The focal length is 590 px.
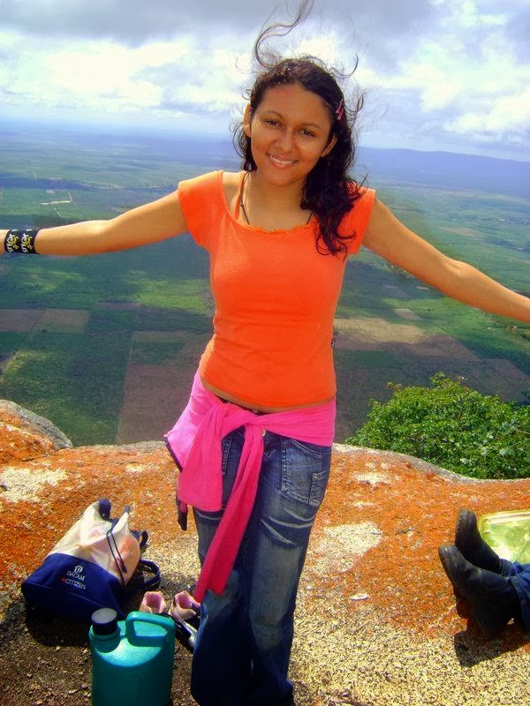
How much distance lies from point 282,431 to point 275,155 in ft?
3.54

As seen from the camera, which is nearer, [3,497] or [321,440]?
[321,440]

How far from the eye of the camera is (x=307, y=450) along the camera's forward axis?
2344 millimetres

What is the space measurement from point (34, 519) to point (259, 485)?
7.93 feet

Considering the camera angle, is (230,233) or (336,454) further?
(336,454)

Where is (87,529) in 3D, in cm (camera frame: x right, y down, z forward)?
(-105, 104, 347)

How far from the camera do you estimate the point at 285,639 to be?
2564 mm

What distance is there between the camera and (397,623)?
3.42 m

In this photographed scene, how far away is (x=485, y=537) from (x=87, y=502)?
9.39ft

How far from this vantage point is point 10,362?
4584 cm

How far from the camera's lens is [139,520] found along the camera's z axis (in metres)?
4.45

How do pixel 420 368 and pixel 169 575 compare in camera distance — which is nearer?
pixel 169 575

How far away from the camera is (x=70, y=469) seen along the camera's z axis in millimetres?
4969

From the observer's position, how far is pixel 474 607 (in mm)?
3121

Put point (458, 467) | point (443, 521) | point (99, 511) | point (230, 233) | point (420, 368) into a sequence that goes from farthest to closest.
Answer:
point (420, 368), point (458, 467), point (443, 521), point (99, 511), point (230, 233)

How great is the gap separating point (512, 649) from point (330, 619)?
3.27 feet

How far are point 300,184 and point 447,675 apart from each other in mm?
2598

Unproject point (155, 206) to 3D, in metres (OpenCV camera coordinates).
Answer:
(-0.46, -0.61, 2.45)

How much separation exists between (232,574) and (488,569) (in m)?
1.55

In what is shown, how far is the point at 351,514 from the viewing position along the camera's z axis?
4.75 m

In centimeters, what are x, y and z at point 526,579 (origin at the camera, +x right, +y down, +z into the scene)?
(138, 119, 309)

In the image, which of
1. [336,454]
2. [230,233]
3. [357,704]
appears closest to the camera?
[230,233]

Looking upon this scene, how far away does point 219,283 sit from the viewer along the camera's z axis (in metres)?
2.28
